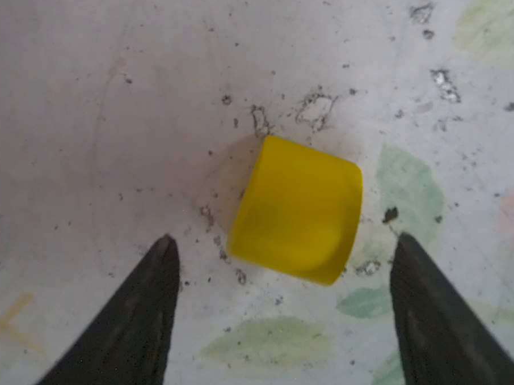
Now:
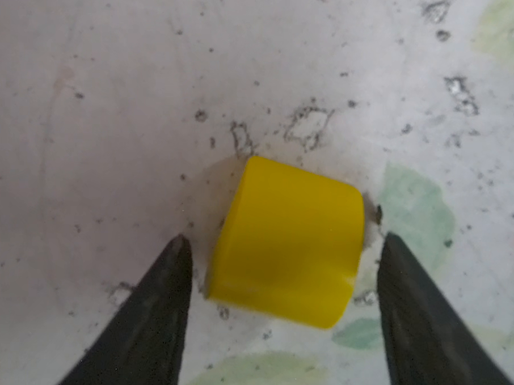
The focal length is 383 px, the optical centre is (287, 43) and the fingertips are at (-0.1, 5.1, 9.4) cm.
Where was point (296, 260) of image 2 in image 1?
[304, 229]
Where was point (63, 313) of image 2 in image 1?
[103, 273]
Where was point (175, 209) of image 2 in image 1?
[203, 181]
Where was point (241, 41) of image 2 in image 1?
[261, 37]
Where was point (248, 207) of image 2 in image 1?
[264, 182]
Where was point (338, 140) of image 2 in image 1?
[341, 123]
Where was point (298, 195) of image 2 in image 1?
[307, 168]
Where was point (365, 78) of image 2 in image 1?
[363, 69]
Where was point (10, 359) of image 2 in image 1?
[56, 316]
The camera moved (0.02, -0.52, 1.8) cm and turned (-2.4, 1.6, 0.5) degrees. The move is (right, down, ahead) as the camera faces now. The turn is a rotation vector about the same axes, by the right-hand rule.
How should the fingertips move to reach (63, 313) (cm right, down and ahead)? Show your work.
In image 1: (103, 273)
Lens distortion: small
Corrected for the turn = (103, 273) rotated by (2.4, -1.6, -0.5) degrees = (96, 256)
Shift in y = 256 − 313 = -57 px
Pixels from centre = 256 − 43 = 213 px
Depth = (focal length × move down − pixels from centre × move ahead) / shift = (383 × (-0.52) − 213 × 1.8) / (-57) = (-199.16 − 383.4) / (-57) = -582.56 / (-57) = 10.2 cm
Right of the camera ≈ -6.0 cm
Down from the camera ≈ 6.7 cm
From the fingertips = (right, down, depth) − fingertips = (-6.0, 6.7, 10.2) − (-0.1, 5.1, 9.4) = (-5.9, 1.6, 0.8) cm
Between the fingers? no
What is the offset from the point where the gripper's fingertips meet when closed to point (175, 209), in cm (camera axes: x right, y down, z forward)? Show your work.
In image 1: (203, 181)
Lens distortion: small
Corrected for the turn = (203, 181) rotated by (2.4, -1.6, -0.5) degrees = (194, 165)
Shift in y = 165 − 209 = -44 px
Pixels from centre = 165 − 43 = 122 px
Depth = (focal length × move down − pixels from centre × move ahead) / shift = (383 × (-0.52) − 122 × 1.8) / (-44) = (-199.16 − 219.6) / (-44) = -418.76 / (-44) = 9.5 cm
Right of the camera ≈ -2.8 cm
Down from the camera ≈ 3.9 cm
From the fingertips = (right, down, depth) − fingertips = (-2.8, 3.9, 9.5) − (-0.1, 5.1, 9.4) = (-2.7, -1.2, 0.1) cm
Between the fingers? maybe
